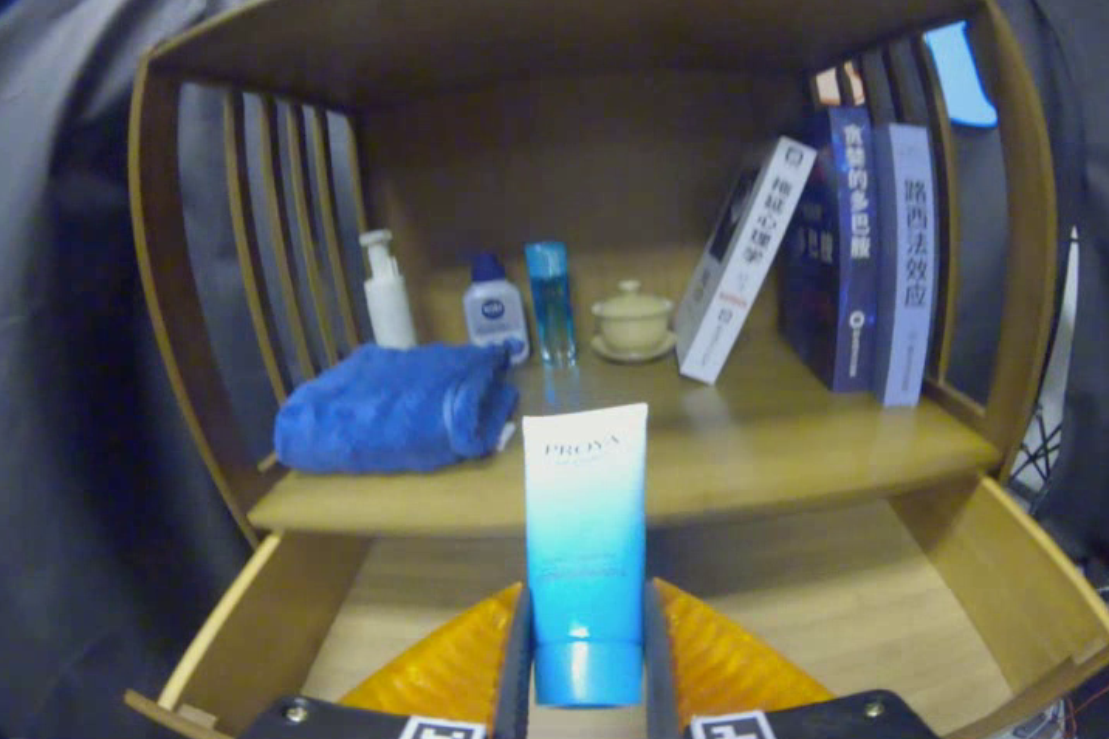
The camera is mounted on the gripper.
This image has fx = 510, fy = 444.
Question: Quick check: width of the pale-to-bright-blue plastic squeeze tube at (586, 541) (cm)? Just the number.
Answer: 3.5

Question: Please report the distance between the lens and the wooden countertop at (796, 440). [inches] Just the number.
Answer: 13.2

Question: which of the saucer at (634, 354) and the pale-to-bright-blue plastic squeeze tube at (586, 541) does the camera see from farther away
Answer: saucer

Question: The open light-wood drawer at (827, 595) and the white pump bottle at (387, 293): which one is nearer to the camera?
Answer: open light-wood drawer

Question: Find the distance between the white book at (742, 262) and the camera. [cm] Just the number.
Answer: 39.0

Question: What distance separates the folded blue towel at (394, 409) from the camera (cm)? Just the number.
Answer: 32.2

